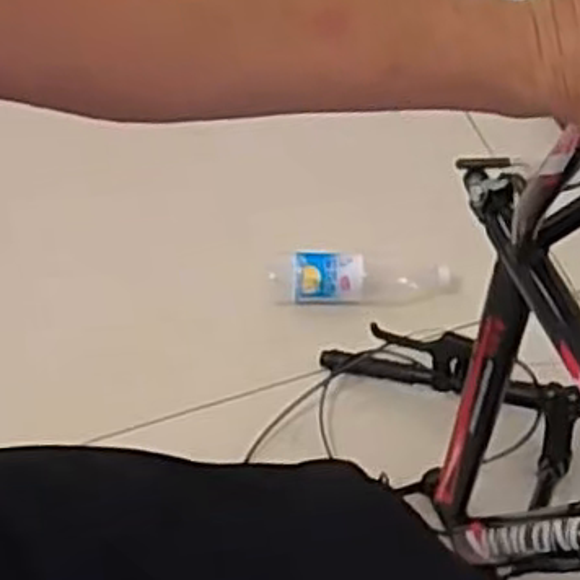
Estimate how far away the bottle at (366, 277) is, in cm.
128.8
